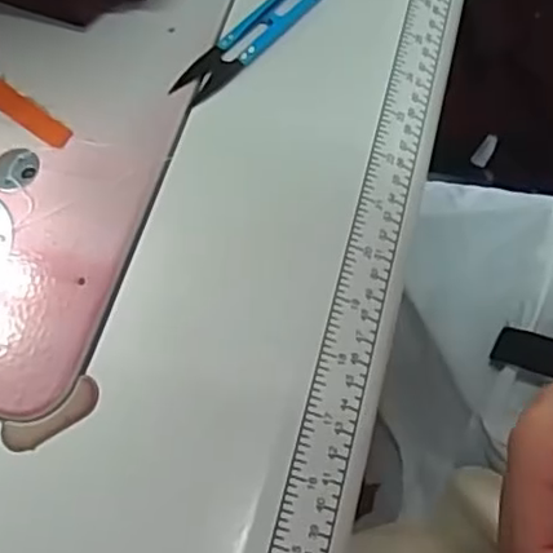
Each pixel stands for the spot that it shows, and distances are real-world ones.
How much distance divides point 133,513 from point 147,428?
3.3cm

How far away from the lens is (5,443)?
1.033 ft

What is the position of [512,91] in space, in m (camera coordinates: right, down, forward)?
(0.258, -0.204, 0.807)

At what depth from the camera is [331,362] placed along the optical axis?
316mm

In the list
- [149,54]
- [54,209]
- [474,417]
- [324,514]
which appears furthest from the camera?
[474,417]

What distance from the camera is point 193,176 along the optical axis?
0.36m

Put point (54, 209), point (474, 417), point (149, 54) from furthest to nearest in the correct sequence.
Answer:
point (474, 417), point (149, 54), point (54, 209)

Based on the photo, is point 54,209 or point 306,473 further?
point 54,209

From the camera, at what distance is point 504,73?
0.79 meters

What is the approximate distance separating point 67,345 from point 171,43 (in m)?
0.17

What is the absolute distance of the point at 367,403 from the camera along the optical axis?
0.32 meters

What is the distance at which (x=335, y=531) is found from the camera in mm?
299

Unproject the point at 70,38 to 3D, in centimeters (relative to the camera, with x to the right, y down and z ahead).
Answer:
(-11.3, -13.2, 41.0)

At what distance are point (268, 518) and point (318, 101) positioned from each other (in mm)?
194

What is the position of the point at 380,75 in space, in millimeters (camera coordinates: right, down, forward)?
(52, -101, 370)

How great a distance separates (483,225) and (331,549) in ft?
0.88

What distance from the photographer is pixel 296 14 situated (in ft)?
1.28

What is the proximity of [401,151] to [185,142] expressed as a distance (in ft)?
0.34

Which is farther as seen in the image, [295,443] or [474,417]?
[474,417]

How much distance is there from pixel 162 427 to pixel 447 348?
24.6cm

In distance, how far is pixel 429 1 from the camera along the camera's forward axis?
395 mm

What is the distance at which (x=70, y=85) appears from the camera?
1.284ft

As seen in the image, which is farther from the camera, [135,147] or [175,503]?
[135,147]
